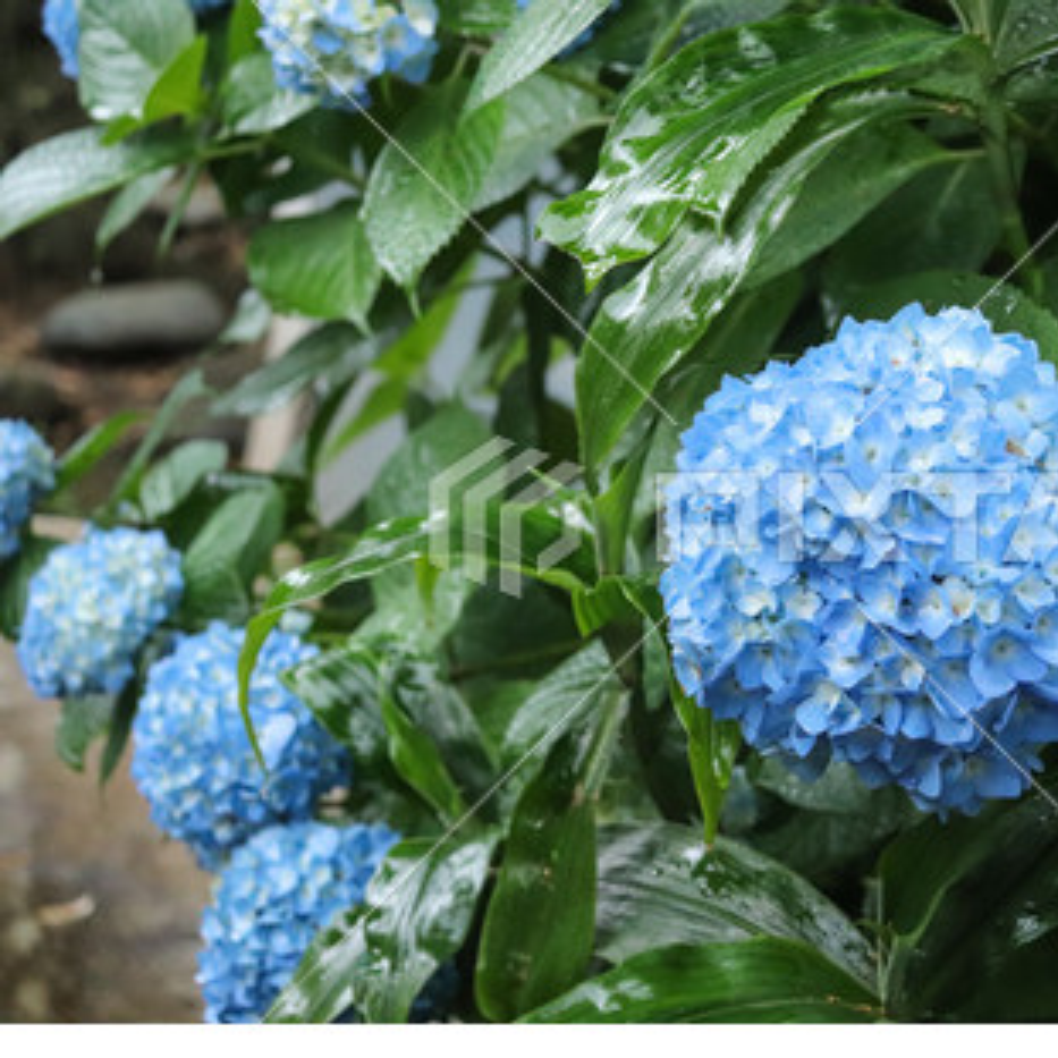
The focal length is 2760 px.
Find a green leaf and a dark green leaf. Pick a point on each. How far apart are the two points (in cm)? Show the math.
Green leaf: at (699, 280), depth ≈ 88.0 cm
Dark green leaf: at (719, 988), depth ≈ 93.9 cm
Gap across the image ≈ 23.5 cm
Depth gap = 93.9 − 88.0 = 5.9 cm
Distance = √(gap across the image² + depth gap²) = √(23.5² + 5.9²) = 24.2 cm
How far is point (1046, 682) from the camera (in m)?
0.807
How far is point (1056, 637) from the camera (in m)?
0.803
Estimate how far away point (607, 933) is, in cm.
102.0
